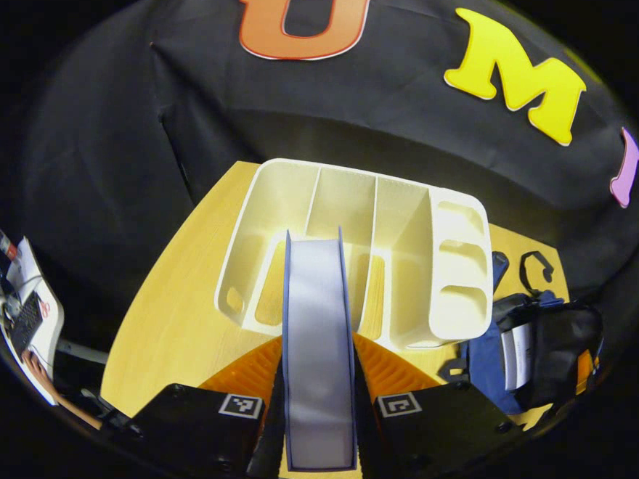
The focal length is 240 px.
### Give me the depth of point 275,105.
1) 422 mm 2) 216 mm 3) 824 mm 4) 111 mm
1)

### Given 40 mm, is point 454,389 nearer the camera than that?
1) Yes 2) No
2)

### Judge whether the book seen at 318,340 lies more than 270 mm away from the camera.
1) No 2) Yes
1)

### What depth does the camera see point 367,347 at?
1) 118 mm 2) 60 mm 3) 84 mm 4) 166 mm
1)

